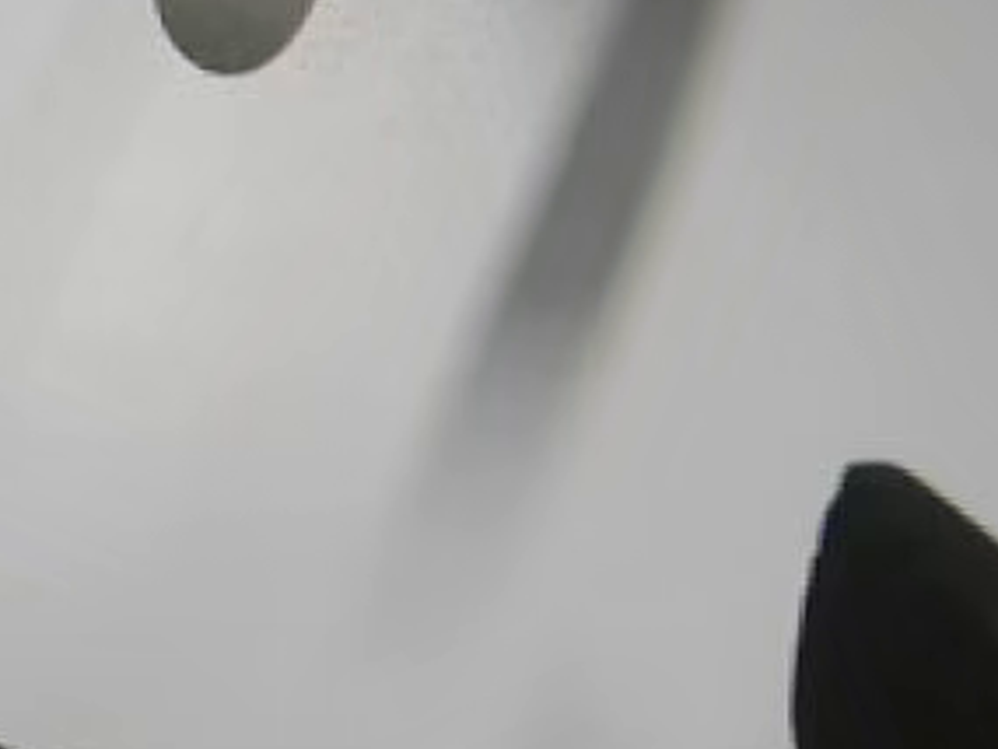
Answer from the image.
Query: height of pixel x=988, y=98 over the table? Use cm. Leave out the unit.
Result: 0.0
